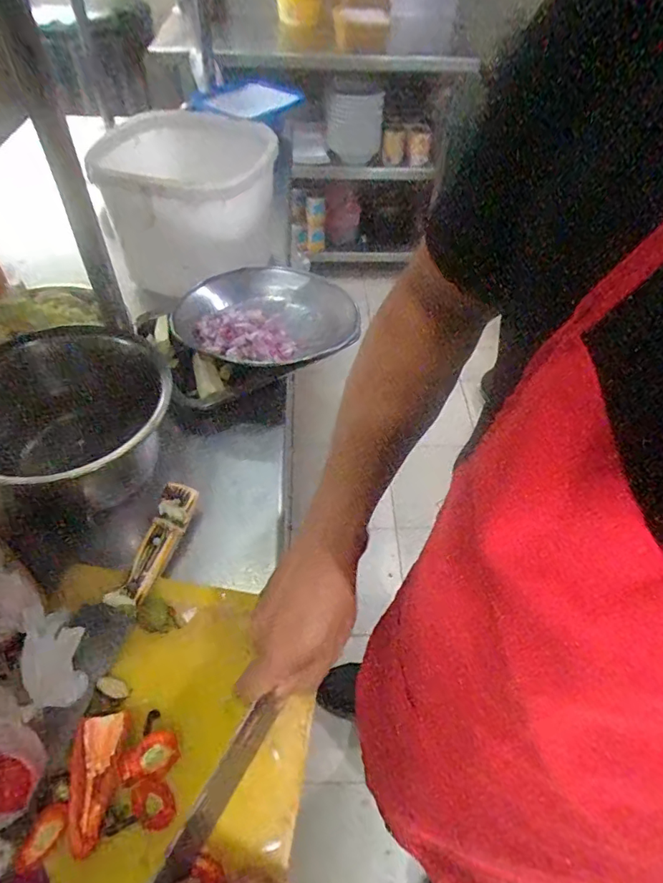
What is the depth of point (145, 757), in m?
0.352
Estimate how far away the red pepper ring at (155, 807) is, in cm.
35.2
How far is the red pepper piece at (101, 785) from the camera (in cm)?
35.1
